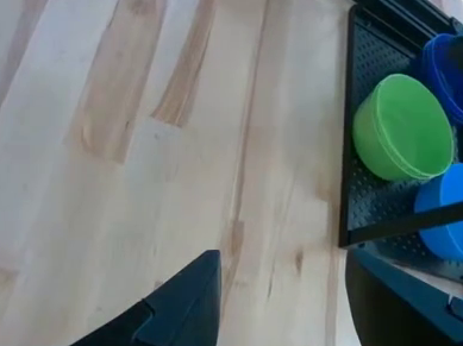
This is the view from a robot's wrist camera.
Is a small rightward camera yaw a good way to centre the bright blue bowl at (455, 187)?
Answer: Yes
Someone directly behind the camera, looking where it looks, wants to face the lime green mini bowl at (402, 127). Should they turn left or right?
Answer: Right
